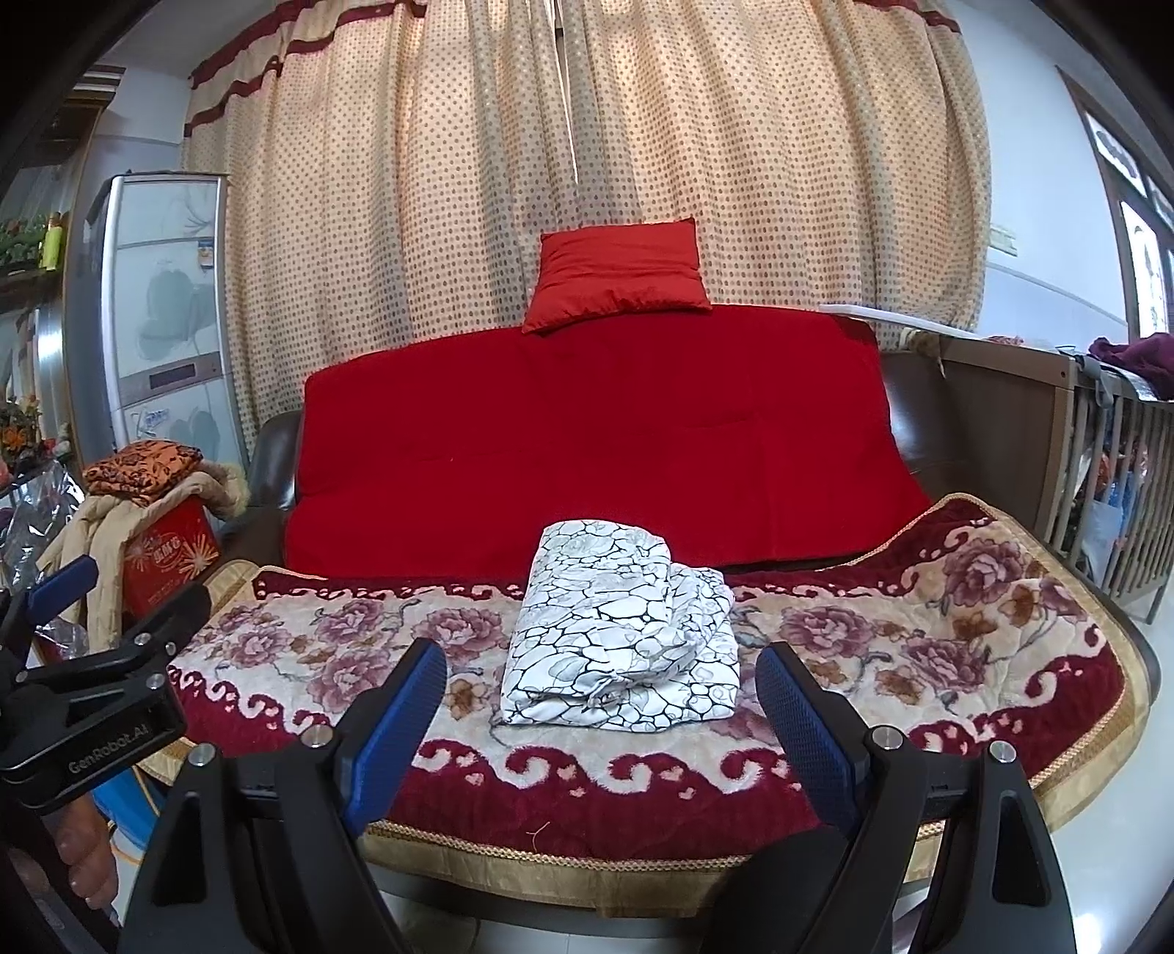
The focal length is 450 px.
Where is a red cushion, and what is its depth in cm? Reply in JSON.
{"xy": [601, 269], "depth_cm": 93.7}
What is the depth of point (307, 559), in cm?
86.7
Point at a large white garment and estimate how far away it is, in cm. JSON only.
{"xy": [621, 637], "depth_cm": 41.1}
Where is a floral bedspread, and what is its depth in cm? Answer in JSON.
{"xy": [960, 637], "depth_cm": 46.2}
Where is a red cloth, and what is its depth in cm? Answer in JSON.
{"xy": [735, 432], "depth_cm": 80.1}
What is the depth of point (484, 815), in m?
0.355
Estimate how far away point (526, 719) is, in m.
0.420
